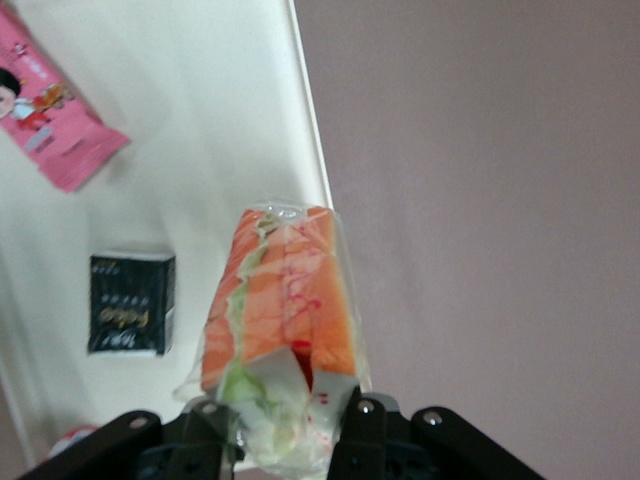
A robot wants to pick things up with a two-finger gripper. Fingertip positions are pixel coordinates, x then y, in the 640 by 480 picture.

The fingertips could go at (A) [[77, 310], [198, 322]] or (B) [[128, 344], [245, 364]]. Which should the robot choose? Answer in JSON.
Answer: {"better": "A", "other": "finger_hits_object"}

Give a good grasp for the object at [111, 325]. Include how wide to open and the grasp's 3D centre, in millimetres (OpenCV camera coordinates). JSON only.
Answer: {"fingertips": [[87, 296], [189, 302]], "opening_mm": 75, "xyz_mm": [-139, 45, 288]}

